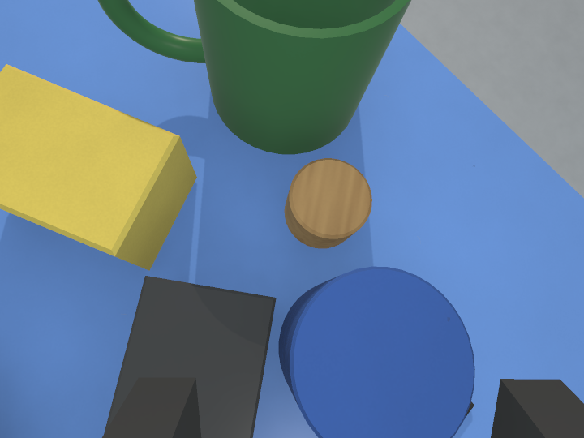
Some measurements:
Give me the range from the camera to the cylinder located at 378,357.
Roughly 10.8 cm.

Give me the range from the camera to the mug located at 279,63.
Roughly 11.2 cm.

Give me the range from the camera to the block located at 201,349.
Roughly 12.0 cm.

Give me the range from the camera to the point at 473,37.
Roughly 96.0 cm.

